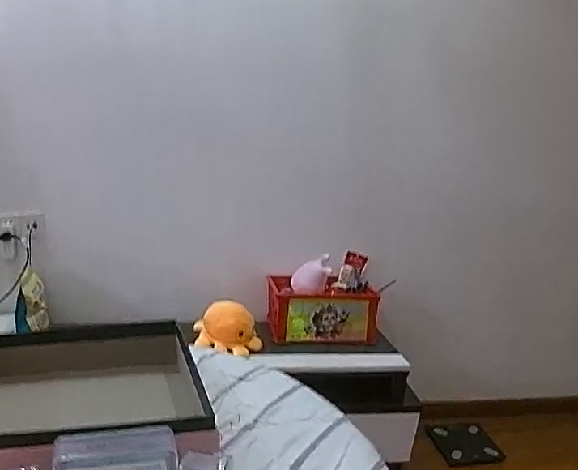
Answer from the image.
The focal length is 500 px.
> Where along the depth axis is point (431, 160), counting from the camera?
Approximately 172.1 centimeters
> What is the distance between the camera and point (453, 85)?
Approximately 169.8 centimeters
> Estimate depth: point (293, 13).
Approximately 156.3 centimeters
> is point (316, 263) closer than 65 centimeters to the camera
No
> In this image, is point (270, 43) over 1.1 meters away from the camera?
Yes
